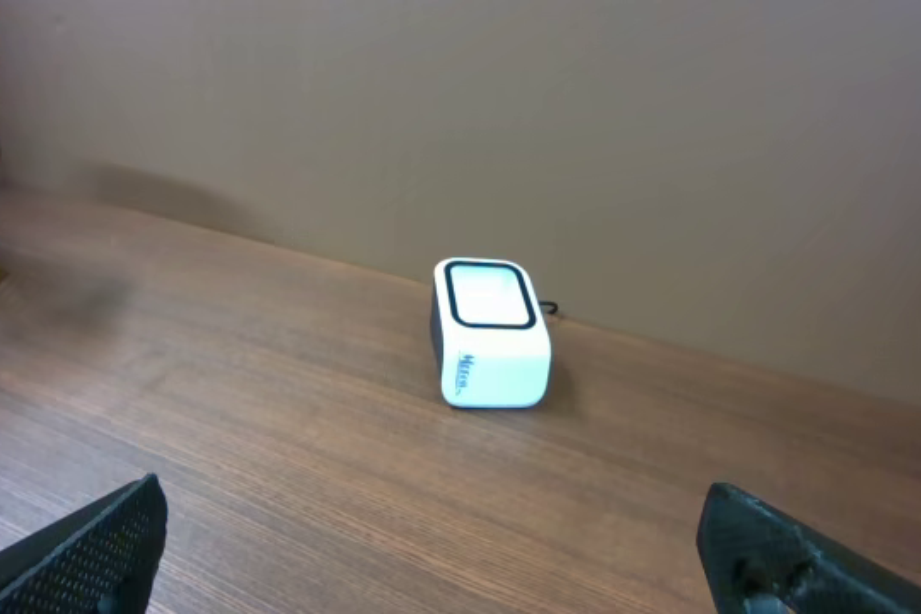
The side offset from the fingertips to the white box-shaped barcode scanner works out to 4 centimetres right.
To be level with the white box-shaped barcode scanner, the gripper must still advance 33 centimetres.
